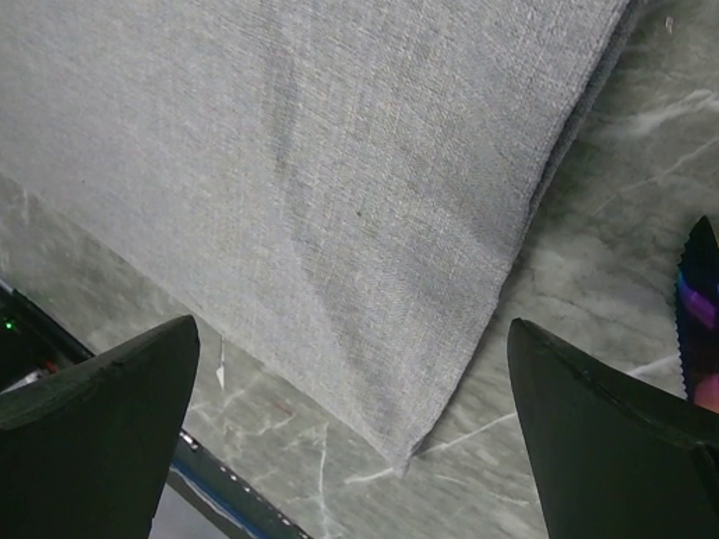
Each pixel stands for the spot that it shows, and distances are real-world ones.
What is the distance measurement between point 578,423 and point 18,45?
309 millimetres

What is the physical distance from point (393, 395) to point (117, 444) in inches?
5.86

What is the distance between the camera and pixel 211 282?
10.98 inches

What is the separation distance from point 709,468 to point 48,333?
0.536 meters

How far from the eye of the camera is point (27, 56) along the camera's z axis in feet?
0.906

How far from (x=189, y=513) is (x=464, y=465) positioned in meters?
0.387

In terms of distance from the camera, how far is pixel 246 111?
0.667ft

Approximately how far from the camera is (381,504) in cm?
30.6

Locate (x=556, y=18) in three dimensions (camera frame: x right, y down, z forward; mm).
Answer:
(47, -60, 129)

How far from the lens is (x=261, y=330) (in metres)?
0.277

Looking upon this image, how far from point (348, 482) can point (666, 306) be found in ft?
0.718

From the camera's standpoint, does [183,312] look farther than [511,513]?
Yes

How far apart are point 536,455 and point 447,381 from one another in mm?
91

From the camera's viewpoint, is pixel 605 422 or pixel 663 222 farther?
pixel 663 222

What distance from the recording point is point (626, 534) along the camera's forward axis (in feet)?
0.266

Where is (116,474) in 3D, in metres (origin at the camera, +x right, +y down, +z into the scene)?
(-0.046, 0.039, 0.105)

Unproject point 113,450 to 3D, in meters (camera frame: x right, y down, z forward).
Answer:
(-0.046, 0.034, 0.104)

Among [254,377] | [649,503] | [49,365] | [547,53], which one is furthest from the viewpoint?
[49,365]

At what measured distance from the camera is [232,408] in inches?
14.02

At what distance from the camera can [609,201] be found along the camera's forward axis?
0.145 m

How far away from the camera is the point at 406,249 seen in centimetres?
19.5

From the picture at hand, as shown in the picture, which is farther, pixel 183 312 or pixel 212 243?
pixel 183 312

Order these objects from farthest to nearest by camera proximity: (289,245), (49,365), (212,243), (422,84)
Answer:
(49,365) > (212,243) > (289,245) > (422,84)
